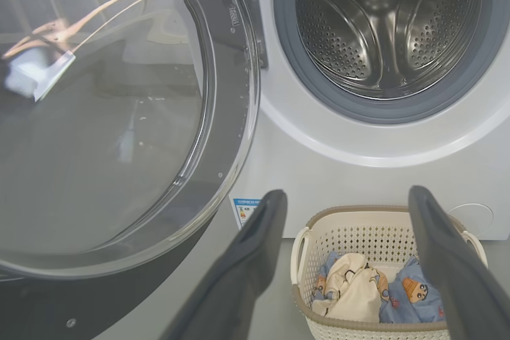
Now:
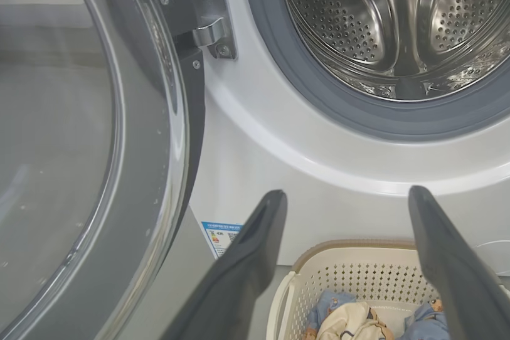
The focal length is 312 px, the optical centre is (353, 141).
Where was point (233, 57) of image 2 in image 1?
[266, 67]
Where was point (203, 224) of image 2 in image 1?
[234, 201]
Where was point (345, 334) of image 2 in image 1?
[348, 272]
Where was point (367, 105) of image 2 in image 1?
[357, 99]
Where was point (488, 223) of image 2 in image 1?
[455, 189]
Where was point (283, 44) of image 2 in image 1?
[299, 56]
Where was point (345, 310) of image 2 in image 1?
[348, 257]
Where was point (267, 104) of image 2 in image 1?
[287, 100]
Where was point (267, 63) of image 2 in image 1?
[288, 70]
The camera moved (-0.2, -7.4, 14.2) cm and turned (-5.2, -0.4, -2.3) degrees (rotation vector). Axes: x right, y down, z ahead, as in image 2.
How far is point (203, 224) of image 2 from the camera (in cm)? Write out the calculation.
In image 1: (234, 201)
Lens distortion: small
Without the rotation = (234, 201) rotated by (5.2, 0.4, 2.3) degrees = (236, 167)
Shift in y = 167 - 224 = -57 px
Pixels from centre = 167 - 141 = 26 px
Depth = (focal length * move down - pixels from centre * move ahead) / shift = (312 * (-7.4) - 26 * 14.2) / (-57) = (-2308.8 - 369.2) / (-57) = -2678 / (-57) = 47.0 cm
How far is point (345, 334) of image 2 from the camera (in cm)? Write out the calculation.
In image 1: (348, 272)
Lens distortion: small
Without the rotation = (348, 272) rotated by (5.2, 0.4, 2.3) degrees = (346, 240)
Shift in y = 240 - 334 = -94 px
Pixels from centre = 240 - 141 = 99 px
Depth = (focal length * move down - pixels from centre * move ahead) / shift = (312 * (-7.4) - 99 * 14.2) / (-94) = (-2308.8 - 1405.8) / (-94) = -3714.6 / (-94) = 39.5 cm
